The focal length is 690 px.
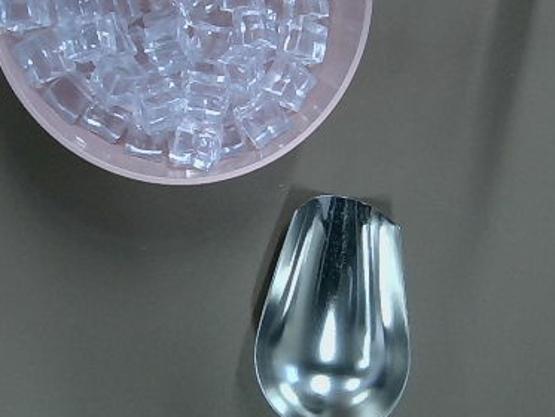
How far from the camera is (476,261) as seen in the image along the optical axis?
481 millimetres

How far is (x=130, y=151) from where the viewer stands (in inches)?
14.94

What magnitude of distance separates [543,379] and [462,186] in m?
0.15

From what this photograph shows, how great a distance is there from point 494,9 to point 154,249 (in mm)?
278

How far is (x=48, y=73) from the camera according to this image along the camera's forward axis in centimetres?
35.4

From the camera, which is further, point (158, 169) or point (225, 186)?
point (225, 186)

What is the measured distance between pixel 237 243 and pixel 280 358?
0.260 ft

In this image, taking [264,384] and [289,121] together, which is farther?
[264,384]

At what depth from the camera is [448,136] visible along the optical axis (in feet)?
1.54

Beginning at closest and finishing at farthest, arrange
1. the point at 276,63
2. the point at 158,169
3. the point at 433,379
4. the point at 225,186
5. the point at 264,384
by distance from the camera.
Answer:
the point at 158,169 → the point at 276,63 → the point at 264,384 → the point at 225,186 → the point at 433,379

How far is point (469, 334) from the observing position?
0.48 metres

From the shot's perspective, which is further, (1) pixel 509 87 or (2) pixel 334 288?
(1) pixel 509 87

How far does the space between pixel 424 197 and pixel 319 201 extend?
0.07 metres

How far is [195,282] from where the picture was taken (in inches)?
18.01

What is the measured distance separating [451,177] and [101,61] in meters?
0.24

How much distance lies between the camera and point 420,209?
47.2 cm

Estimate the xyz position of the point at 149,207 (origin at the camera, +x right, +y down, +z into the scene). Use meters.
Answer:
(-0.084, 0.000, 0.449)

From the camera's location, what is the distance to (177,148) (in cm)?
37.7

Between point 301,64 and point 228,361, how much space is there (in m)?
0.20

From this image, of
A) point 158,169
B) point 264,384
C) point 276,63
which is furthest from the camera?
point 264,384

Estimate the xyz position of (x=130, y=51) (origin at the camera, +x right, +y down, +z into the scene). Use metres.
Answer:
(-0.082, -0.088, 0.378)

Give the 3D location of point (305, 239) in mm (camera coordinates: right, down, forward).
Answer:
(18, 19, 445)

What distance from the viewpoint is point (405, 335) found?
44.3 cm
